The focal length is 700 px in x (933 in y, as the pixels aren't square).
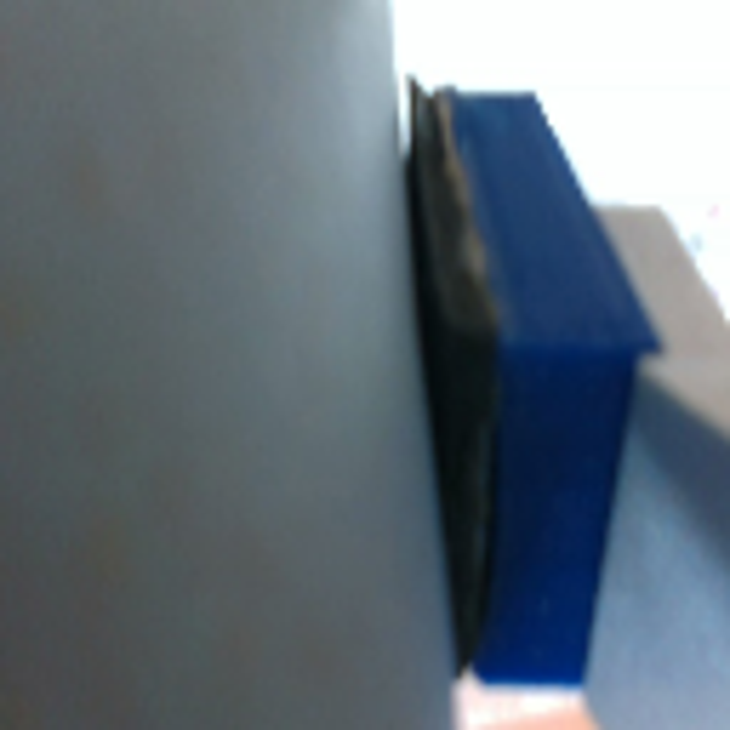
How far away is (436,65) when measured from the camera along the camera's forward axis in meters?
0.608

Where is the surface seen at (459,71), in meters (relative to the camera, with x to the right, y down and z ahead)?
(0.080, -0.188, 0.607)

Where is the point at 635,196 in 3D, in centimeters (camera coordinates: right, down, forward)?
(24.7, -11.4, 64.9)

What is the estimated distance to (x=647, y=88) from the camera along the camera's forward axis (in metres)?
0.606

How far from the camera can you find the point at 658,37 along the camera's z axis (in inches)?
23.24

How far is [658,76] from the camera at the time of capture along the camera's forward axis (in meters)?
0.602

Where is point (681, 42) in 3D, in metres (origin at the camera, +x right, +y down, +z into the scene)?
(0.263, -0.200, 0.593)

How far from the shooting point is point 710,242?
66.9 cm

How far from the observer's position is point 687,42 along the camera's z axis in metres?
0.594

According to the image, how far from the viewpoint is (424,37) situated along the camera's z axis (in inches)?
23.58

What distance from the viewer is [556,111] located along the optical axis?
618 mm

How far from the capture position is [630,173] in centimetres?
63.9
